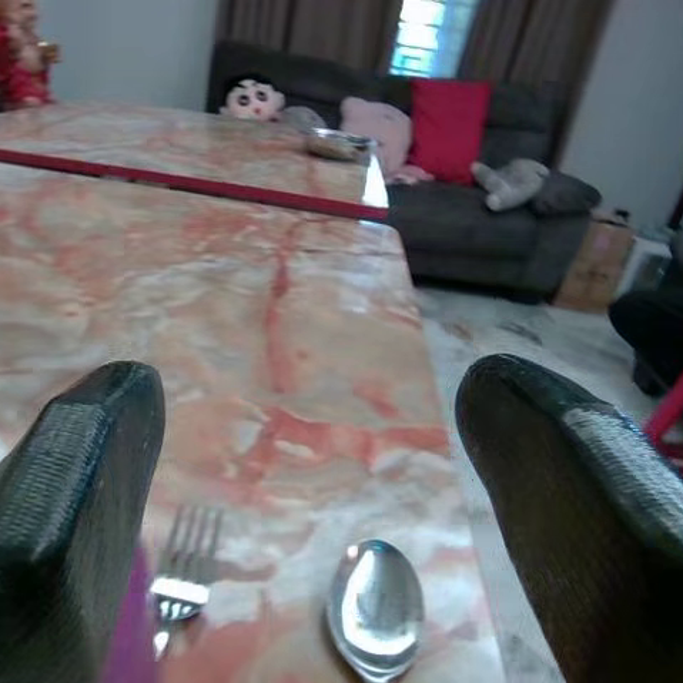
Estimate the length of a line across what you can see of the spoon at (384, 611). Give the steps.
True size ≈ 4.1 cm
Endpoints: (325, 611), (422, 611)
Size in the image = 422 - 325 = 97 px
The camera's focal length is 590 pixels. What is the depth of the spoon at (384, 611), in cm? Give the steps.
Distance = focal length * true size / size in the image = 590 * 4.1 / 97 = 24.9 cm
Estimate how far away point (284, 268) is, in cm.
63.1
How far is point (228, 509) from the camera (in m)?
0.300
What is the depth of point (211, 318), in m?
0.497
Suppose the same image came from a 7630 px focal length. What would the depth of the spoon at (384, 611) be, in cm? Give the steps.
Distance = focal length * true size / size in the image = 7630 * 4.1 / 97 = 322.5 cm
